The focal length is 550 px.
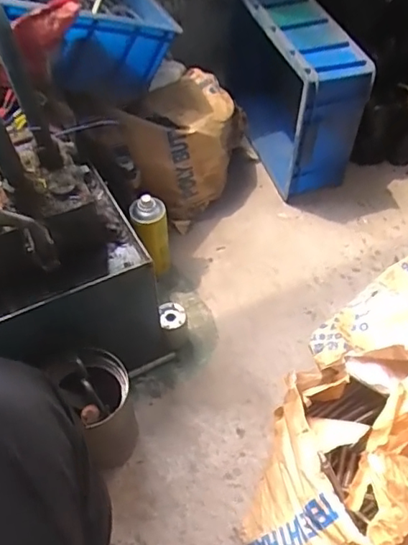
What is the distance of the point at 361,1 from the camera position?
1135 millimetres

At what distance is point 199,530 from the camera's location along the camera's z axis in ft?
2.594

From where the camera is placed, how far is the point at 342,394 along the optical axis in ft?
2.639

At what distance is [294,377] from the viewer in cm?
77.2

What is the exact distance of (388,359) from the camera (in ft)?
2.521

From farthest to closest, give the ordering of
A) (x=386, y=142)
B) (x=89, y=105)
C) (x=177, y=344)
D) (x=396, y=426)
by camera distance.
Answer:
(x=386, y=142) > (x=89, y=105) > (x=177, y=344) > (x=396, y=426)

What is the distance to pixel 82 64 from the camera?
3.095 ft

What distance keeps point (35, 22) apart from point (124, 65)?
0.237m

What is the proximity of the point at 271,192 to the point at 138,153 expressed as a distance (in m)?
0.315

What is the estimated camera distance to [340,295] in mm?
1046

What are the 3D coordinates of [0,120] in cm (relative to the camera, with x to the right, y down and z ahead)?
(-23.7, -17.6, 65.4)

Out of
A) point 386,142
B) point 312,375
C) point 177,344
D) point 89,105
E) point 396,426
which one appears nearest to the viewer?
point 396,426

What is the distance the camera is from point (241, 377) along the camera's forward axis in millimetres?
947

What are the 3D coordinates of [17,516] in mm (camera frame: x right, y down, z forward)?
(-139, 183, 401)

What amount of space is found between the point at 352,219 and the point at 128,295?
0.599 meters

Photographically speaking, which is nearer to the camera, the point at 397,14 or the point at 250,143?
the point at 397,14

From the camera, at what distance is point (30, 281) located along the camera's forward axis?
77.8cm

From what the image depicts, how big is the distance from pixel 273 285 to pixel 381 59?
0.556 metres

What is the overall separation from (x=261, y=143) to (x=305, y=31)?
0.287 m

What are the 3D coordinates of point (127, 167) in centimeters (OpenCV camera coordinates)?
(-13.8, -18.8, 100.8)

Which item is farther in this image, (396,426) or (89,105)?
(89,105)

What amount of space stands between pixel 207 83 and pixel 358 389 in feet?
2.214

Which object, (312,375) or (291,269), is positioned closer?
(312,375)
